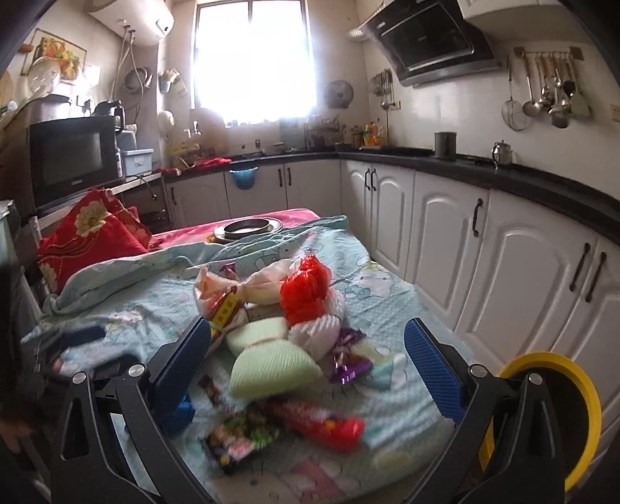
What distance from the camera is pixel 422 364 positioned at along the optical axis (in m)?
0.089

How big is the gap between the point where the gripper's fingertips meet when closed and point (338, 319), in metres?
0.163

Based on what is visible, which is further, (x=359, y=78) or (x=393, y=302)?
(x=359, y=78)

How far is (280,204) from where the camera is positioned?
165.5cm

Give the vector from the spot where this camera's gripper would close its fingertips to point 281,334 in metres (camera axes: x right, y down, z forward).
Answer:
(-0.030, 0.050, 0.118)

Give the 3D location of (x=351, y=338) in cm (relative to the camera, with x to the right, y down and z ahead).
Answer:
(4.8, 9.3, 25.0)

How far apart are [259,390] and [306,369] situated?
47 millimetres

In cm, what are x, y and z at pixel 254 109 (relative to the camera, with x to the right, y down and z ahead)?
(-49.4, -132.3, 183.6)

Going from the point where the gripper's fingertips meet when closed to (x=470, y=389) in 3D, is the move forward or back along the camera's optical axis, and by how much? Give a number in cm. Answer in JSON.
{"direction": "back", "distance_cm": 7.1}

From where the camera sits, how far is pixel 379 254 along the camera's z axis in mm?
1385

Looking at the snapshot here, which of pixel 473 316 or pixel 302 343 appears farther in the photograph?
pixel 473 316

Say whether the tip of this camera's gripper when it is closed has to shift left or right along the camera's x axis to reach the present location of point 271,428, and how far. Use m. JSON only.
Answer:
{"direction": "left", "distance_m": 0.033}

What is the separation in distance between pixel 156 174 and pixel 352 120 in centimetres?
176.9

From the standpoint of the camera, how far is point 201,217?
1550 millimetres

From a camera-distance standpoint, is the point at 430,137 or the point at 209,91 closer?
the point at 430,137

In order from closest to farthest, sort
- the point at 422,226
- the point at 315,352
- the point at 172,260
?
the point at 315,352
the point at 172,260
the point at 422,226

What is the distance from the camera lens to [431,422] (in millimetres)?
163

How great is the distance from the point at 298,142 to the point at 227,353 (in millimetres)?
2074

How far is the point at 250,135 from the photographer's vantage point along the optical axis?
1.909 metres

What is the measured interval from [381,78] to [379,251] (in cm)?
163.9

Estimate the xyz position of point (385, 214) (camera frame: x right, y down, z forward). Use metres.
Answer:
(0.420, -0.218, 1.229)

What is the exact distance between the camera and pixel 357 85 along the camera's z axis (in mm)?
1880

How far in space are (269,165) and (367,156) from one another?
26.38 inches

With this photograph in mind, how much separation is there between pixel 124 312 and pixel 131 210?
1.092ft

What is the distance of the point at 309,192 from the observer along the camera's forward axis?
167.9 cm

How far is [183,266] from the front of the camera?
18.19 inches

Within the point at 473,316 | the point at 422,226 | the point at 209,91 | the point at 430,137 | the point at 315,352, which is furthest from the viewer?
the point at 209,91
